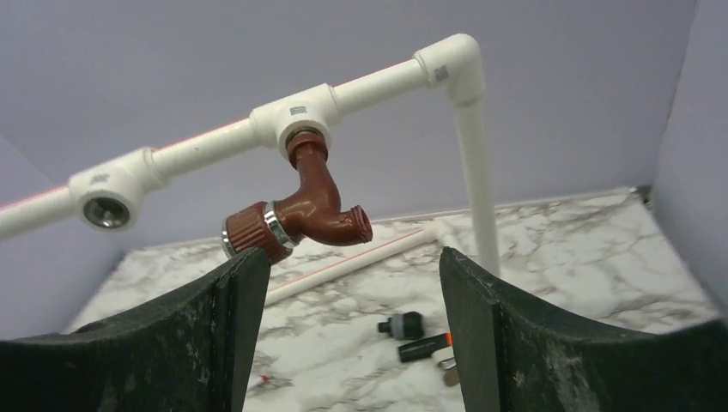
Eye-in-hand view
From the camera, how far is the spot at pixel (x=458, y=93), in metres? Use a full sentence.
The camera sees the spot at pixel (x=458, y=93) at a depth of 0.289 m.
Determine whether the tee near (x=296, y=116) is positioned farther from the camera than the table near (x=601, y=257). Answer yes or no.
No
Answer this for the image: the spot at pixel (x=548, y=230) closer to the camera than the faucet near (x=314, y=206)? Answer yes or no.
No
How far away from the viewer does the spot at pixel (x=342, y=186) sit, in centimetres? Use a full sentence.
From where the picture was taken, the spot at pixel (x=342, y=186) is about 71.8 cm away.
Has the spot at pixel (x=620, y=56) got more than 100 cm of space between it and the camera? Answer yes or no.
No
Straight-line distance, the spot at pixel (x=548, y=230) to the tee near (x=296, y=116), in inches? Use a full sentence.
distance from the spot at pixel (x=548, y=230) to the tee near (x=296, y=116) is roughly 20.3 in
